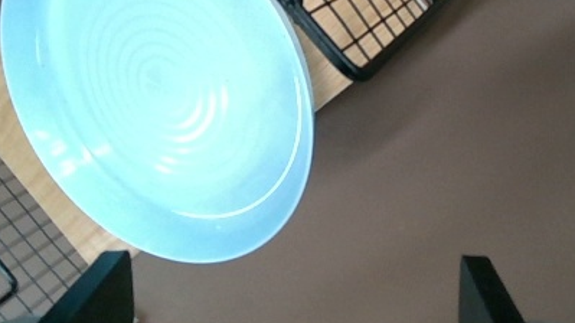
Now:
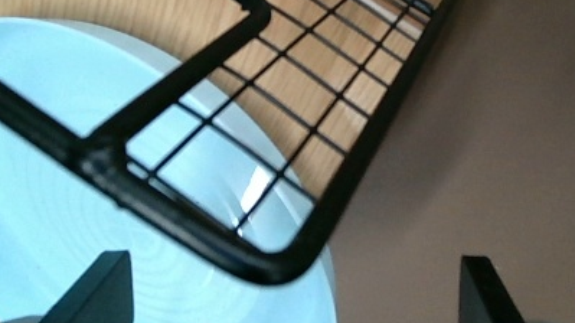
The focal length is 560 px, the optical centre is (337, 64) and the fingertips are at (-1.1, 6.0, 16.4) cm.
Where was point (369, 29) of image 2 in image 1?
out of view
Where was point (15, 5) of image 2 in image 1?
out of view
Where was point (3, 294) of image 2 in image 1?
[35, 114]
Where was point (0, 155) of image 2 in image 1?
[77, 4]
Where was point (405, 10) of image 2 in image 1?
out of view
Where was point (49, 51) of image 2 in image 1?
out of view
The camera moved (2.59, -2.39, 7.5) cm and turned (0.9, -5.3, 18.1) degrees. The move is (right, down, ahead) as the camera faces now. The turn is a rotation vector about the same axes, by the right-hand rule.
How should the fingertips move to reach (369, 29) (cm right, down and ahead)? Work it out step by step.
Match in image 1: out of view, so can't triangulate
Estimated depth ≈ 14.9 cm
Right of the camera = (x - centre x) × depth / focal length = (369 - 337) × 14.9 / 560 = 0.9 cm
Down from the camera = (y - centre y) × depth / focal length = (29 - 64) × 14.9 / 560 = -0.9 cm
Offset = (right, down, depth) - fingertips = (0.9, -0.9, 14.9) - (-1.1, 6.0, 16.4) = (2.0, -6.9, -1.5) cm
Between the fingers? no
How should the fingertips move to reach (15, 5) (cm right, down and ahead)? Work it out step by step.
Match in image 1: out of view, so can't triangulate
Estimated depth ≈ 18.9 cm
Right of the camera = (x - centre x) × depth / focal length = (15 - 337) × 18.9 / 560 = -10.9 cm
Down from the camera = (y - centre y) × depth / focal length = (5 - 64) × 18.9 / 560 = -2.0 cm
Offset = (right, down, depth) - fingertips = (-10.9, -2.0, 18.9) - (-1.1, 6.0, 16.4) = (-9.8, -8.0, 2.5) cm
Between the fingers? no
